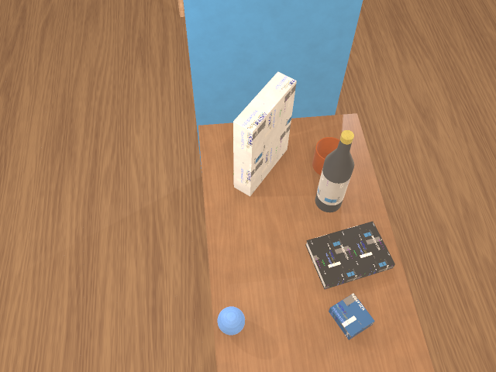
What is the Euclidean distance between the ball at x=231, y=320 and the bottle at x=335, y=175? approximately 0.44 m
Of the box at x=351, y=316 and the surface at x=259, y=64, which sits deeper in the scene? the surface at x=259, y=64
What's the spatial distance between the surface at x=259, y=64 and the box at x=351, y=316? approximately 0.88 m
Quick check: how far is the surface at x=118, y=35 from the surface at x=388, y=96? approximately 1.46 m
